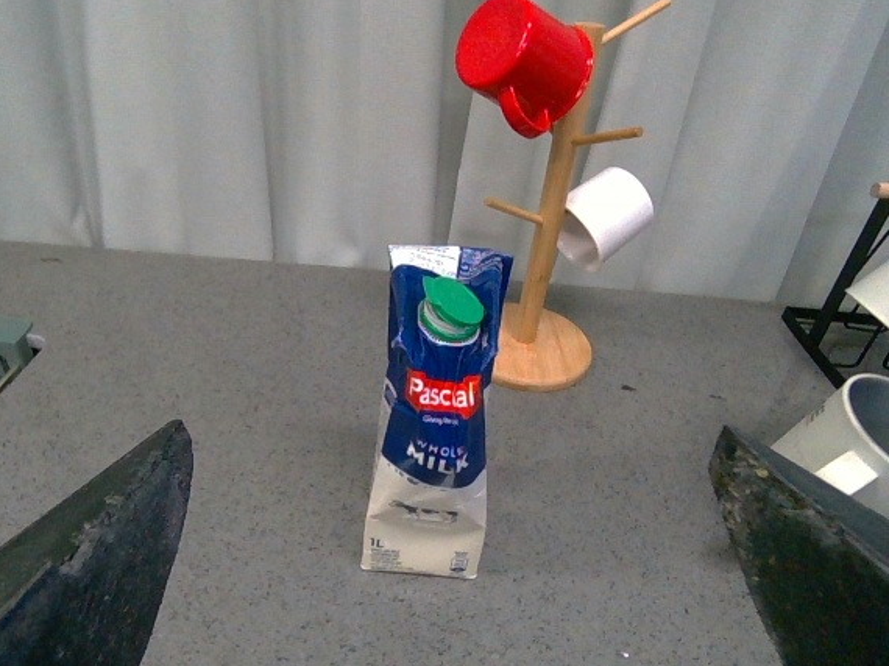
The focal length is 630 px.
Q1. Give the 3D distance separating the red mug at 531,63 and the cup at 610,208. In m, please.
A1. 0.166 m.

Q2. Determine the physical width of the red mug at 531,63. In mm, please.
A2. 66 mm.

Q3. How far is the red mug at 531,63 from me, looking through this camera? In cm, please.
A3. 40.1 cm.

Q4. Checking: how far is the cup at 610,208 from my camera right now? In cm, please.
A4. 51.8 cm.

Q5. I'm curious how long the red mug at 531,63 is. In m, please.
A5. 0.092 m.

